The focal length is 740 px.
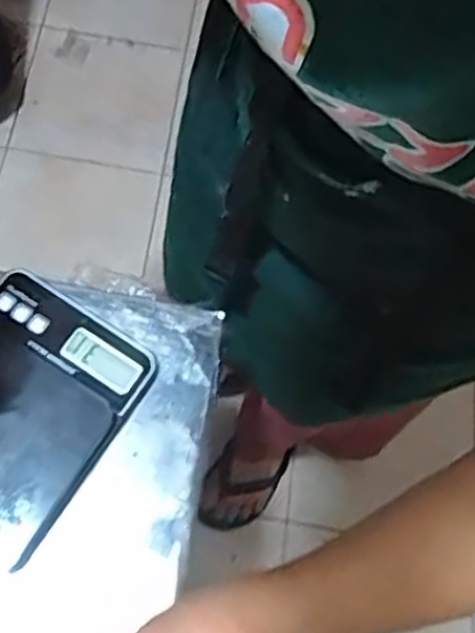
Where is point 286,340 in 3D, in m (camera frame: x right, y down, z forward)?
(0.041, 0.022, 0.667)

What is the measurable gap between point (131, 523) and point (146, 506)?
15 millimetres

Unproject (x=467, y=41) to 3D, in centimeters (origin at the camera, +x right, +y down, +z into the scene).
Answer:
(6.3, -7.7, 22.0)

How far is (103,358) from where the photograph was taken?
502mm

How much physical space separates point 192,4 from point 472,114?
1.49 m

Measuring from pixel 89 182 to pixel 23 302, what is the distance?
3.300 feet

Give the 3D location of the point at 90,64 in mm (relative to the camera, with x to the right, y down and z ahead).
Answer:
(-301, -505, 1476)

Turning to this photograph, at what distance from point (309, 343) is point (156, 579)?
0.26m

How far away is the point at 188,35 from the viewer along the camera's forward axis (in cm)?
154.3

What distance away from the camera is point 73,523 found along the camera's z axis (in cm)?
47.8

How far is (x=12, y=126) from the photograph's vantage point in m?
1.39

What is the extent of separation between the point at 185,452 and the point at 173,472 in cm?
1.6

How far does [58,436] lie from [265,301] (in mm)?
239

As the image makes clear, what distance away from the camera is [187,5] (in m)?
1.62

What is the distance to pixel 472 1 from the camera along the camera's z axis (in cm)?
20.8

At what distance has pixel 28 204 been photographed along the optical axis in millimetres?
1399

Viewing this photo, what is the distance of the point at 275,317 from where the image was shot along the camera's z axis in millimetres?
650

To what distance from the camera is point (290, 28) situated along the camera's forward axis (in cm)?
25.3
